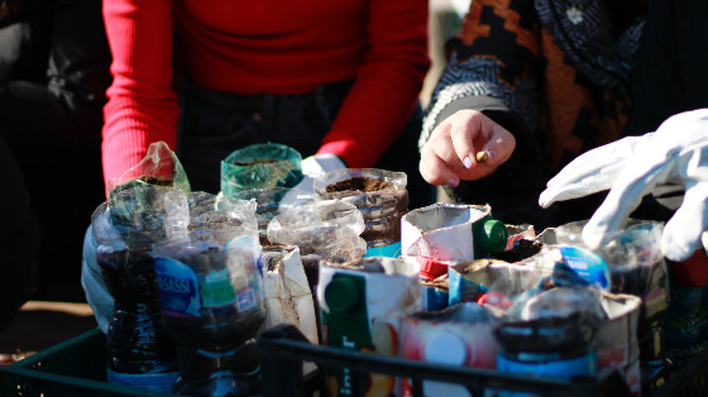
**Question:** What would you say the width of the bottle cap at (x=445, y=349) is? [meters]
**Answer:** Close to 0.034m.

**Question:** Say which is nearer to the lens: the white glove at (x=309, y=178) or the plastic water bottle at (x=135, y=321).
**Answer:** The plastic water bottle is in front.

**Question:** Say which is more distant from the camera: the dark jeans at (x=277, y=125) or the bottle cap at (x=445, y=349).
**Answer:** It would be the dark jeans.

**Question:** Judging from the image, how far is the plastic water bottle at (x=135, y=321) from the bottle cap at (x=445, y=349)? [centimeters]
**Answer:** Roughly 34.7cm in a straight line.

